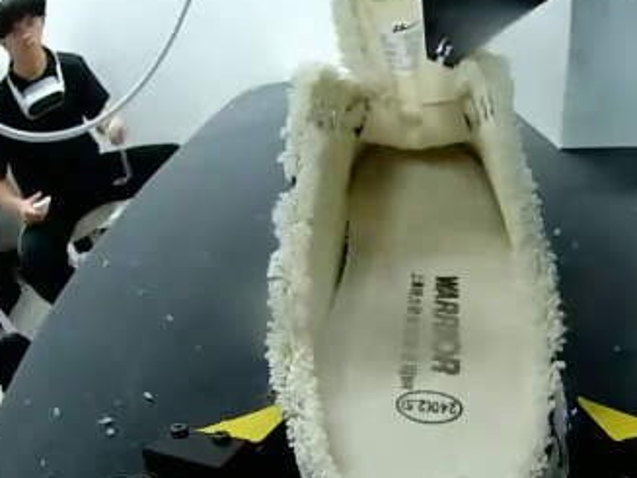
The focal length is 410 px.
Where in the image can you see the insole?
[419, 326]

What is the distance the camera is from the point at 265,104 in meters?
0.556

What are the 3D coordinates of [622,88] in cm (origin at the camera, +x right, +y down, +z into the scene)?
(23.5, -13.0, 25.2)

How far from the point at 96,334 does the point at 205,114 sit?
4.550 feet

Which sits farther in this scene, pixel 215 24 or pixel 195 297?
pixel 215 24

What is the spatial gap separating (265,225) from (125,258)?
106mm

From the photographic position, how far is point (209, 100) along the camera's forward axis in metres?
1.429

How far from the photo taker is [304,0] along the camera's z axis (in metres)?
1.199

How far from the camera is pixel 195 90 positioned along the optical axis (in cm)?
141.0

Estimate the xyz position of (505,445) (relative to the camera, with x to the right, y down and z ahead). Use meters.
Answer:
(0.040, 0.048, 0.078)

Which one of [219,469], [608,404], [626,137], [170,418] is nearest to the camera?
[219,469]

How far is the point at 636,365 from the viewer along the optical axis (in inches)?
4.66

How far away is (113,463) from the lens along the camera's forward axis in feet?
0.445

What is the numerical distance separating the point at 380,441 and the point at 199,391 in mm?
98

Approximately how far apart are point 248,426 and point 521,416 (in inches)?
2.66

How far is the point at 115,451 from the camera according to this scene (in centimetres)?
14.0

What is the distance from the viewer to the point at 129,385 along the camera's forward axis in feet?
0.557

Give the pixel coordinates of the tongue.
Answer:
[384,39]

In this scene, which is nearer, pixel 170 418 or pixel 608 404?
pixel 608 404
